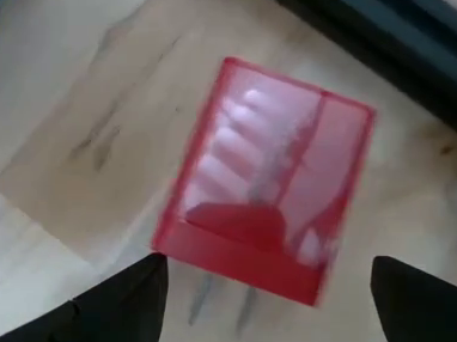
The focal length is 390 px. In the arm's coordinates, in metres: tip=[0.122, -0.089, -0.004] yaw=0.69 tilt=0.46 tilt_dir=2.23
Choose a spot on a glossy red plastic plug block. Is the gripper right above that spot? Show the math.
Glossy red plastic plug block: pixel (260, 118)
Spot straight below the gripper: (266, 266)
Error right in the picture ~ -0.002 m
Error up in the picture ~ 0.046 m
Picture right, in the arm's axes = (cos(yaw), sin(yaw)) = (cos(0.69), sin(0.69)) = (0.771, 0.637)
Picture up, in the arm's axes = (-sin(yaw), cos(yaw)) = (-0.637, 0.771)
Move = error right * picture right + error up * picture up = -0.002 * (0.771, 0.637) + 0.046 * (-0.637, 0.771) = (-0.031, 0.034) m
New position = tip + move = (0.122, -0.089) + (-0.031, 0.034) = (0.091, -0.055) m
Distance to move = sqrt((-0.031)**2 + 0.034**2) = 0.046 m
Lined up (within 0.02 m)? 0.046 >= 0.02, so no
